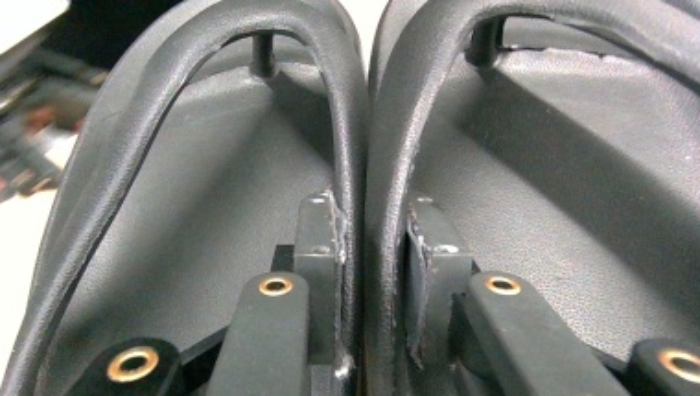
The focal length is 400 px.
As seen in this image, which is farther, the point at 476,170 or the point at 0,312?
the point at 0,312

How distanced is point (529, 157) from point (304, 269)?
0.344ft

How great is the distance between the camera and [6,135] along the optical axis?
0.228 m

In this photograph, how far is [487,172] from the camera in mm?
143

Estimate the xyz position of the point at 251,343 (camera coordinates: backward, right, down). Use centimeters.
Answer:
(-5.8, -1.4, 2.1)

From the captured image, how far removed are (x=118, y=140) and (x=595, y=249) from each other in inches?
5.41

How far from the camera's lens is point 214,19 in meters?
0.114

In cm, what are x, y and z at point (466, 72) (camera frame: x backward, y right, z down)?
(-17.0, 4.9, -5.2)

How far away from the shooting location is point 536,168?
0.471 feet

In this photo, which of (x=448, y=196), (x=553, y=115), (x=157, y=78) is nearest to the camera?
(x=157, y=78)

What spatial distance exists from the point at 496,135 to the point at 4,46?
0.891 feet

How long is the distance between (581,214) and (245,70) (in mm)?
149

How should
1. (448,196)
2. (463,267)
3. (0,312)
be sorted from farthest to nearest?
(0,312), (448,196), (463,267)

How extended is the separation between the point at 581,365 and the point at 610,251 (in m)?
0.081

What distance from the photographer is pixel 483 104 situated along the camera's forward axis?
0.165 metres

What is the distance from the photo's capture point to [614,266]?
117mm

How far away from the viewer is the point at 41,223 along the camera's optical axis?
406 millimetres

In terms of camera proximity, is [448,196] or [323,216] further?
[448,196]

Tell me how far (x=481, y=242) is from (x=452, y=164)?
0.037 metres

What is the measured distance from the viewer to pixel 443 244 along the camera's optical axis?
0.078 metres

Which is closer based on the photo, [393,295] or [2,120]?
[393,295]

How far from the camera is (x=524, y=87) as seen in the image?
6.56 inches

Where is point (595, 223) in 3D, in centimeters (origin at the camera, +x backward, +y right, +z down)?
(-12.7, 7.6, 0.8)
